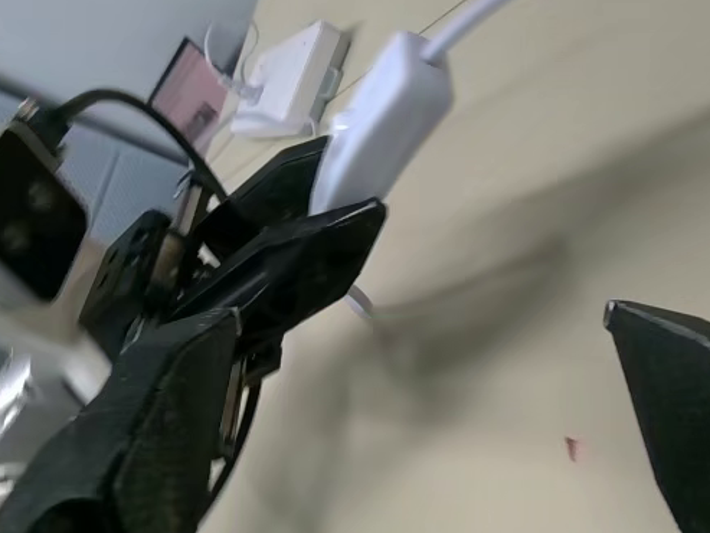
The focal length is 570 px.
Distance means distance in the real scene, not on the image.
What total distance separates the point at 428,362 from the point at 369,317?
0.181 ft

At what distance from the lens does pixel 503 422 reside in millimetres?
186

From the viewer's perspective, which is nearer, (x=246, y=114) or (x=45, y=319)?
(x=45, y=319)

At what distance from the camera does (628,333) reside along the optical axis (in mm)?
94

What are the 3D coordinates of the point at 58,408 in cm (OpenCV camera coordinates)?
(-11.4, 5.5, 21.8)

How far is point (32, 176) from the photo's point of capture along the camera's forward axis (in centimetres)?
16.6

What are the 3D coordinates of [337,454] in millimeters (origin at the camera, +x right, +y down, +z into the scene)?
(-8, 86, 258)

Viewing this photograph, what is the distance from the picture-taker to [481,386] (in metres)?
0.200

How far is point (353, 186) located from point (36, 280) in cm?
9.7

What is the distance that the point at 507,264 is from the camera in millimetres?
211

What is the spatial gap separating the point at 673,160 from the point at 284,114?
31.9cm

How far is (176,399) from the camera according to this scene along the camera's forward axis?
0.234 feet

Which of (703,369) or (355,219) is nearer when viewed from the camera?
(703,369)

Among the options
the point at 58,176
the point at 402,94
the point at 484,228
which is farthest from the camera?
the point at 484,228

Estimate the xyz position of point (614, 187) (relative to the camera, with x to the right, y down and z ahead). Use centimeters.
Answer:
(8.5, -2.6, 18.4)

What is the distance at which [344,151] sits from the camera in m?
0.136

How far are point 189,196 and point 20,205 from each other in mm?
64

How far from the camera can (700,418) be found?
0.239ft

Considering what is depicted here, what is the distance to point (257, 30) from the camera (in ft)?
2.492

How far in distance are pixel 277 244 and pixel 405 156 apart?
39 mm

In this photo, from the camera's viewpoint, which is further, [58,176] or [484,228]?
[484,228]

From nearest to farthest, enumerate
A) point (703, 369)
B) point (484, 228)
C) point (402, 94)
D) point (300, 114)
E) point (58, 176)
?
point (703, 369), point (402, 94), point (58, 176), point (484, 228), point (300, 114)

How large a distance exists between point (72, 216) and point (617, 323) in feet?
0.514
